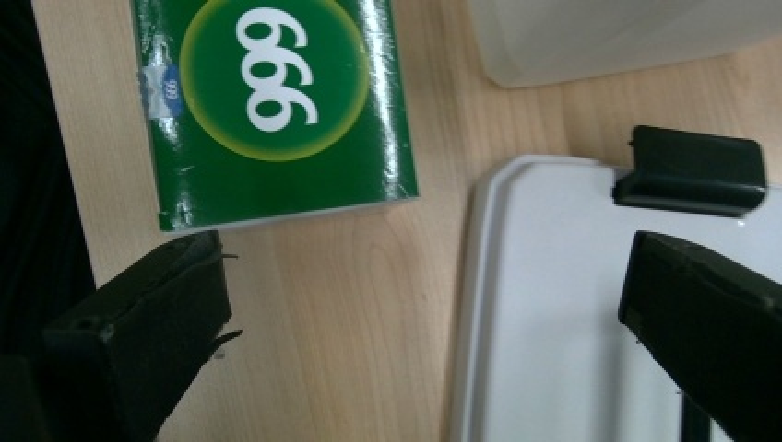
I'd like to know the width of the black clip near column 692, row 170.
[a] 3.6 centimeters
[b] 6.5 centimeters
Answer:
[a] 3.6 centimeters
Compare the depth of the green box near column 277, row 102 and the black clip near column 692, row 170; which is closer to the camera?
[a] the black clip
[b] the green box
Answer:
[b] the green box
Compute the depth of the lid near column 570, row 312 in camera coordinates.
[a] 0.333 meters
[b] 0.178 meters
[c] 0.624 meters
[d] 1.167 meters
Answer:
[b] 0.178 meters
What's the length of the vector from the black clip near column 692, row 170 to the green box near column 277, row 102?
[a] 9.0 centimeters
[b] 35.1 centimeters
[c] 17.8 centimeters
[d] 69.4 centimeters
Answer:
[c] 17.8 centimeters
